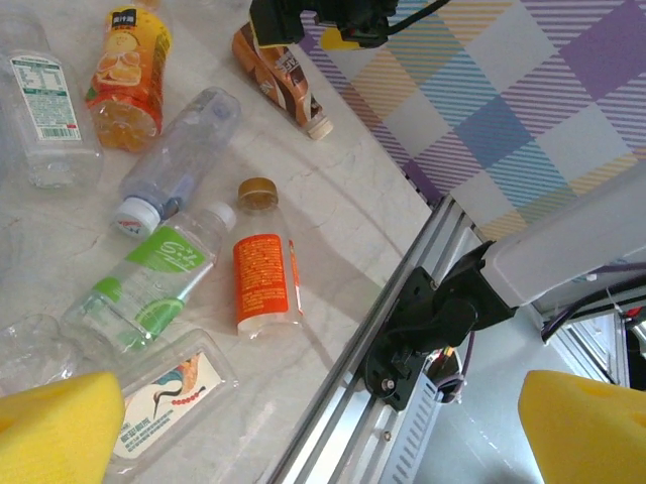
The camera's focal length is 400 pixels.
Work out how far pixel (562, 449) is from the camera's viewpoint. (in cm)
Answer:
About 7.9 centimetres.
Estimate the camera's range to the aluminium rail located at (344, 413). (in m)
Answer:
About 0.397 metres.
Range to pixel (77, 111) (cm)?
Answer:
About 29.4 centimetres.
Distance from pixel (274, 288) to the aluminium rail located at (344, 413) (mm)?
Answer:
About 160 millimetres.
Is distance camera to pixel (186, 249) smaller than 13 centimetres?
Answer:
No.
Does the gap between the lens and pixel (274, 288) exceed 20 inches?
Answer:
No.
